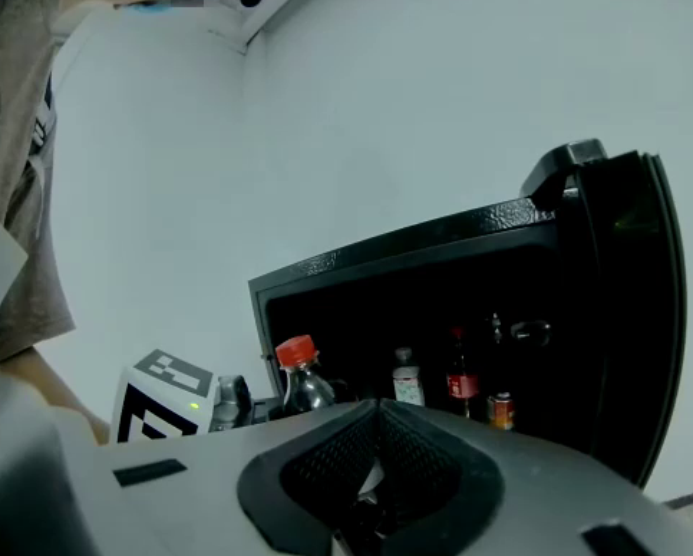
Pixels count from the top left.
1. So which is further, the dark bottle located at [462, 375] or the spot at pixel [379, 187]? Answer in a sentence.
Between the dark bottle located at [462, 375] and the spot at pixel [379, 187], the more distant from the lens is the spot at pixel [379, 187].
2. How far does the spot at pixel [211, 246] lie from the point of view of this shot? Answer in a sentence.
The spot at pixel [211, 246] sits 32.7 in from the camera.
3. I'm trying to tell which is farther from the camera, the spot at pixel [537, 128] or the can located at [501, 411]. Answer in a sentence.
In this photo, of the spot at pixel [537, 128] and the can located at [501, 411], the more distant one is the spot at pixel [537, 128].
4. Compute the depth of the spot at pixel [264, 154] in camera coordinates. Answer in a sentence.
The scene depth at the spot at pixel [264, 154] is 36.0 in.
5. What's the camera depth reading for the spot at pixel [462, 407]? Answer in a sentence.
The spot at pixel [462, 407] appears at a camera distance of 13.2 in.
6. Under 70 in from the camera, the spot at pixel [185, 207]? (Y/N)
Y
